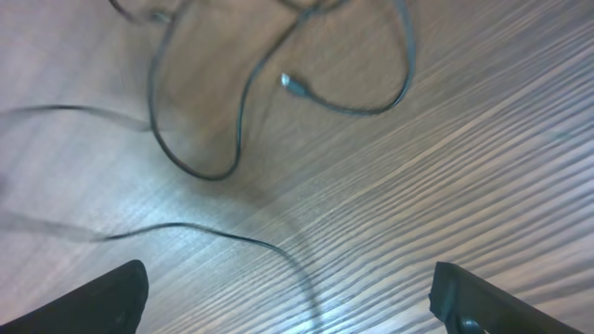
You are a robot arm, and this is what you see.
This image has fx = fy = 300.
Which has the larger distance to the camera, pixel [513, 49] or pixel [347, 301]?
pixel [347, 301]
I'd like the distance from the camera to pixel [458, 283]. Round it.
8 cm
Q: distance between pixel [543, 257] and pixel [311, 64]? Round it.
22 cm
Is pixel [191, 134] or is pixel [288, 69] the farther one from the camera?
pixel [191, 134]
